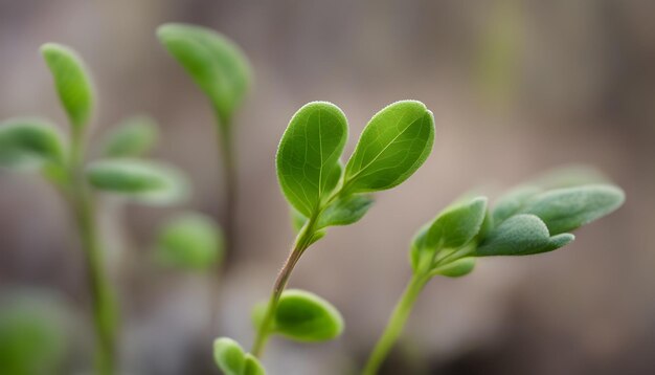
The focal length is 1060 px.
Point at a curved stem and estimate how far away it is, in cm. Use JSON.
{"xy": [280, 287], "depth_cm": 12.2}
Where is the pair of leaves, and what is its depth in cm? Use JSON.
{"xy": [364, 166], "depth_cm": 11.7}
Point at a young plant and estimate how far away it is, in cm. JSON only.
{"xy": [222, 96], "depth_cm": 15.1}
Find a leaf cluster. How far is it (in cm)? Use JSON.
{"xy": [509, 225], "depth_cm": 12.2}
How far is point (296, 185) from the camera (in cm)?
11.6
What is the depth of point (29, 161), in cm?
14.7
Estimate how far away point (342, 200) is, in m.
0.12
